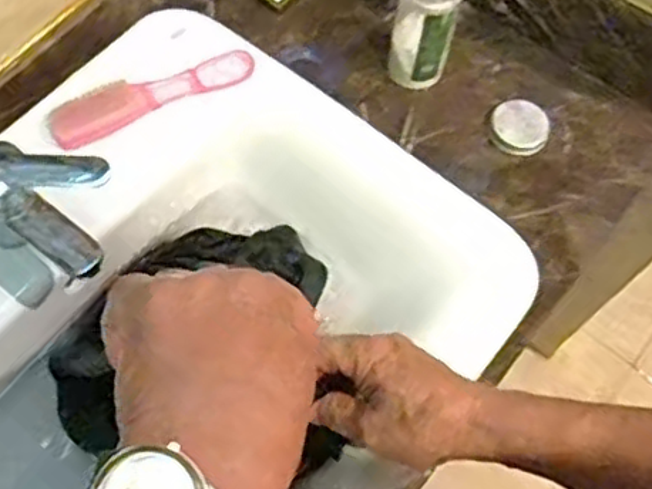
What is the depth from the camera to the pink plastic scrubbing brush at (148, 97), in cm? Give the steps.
Edges: (49, 134), (250, 52)
Physical size parallel to the image plane ≈ 20.0 cm
Size in the image = sqrt((250 - 49)^2 + (134 - 52)^2) = 217 px
Focal length ≈ 840 px
Distance = focal length * physical size / size in the image = 840 * 20.0 / 217 = 77.4 cm
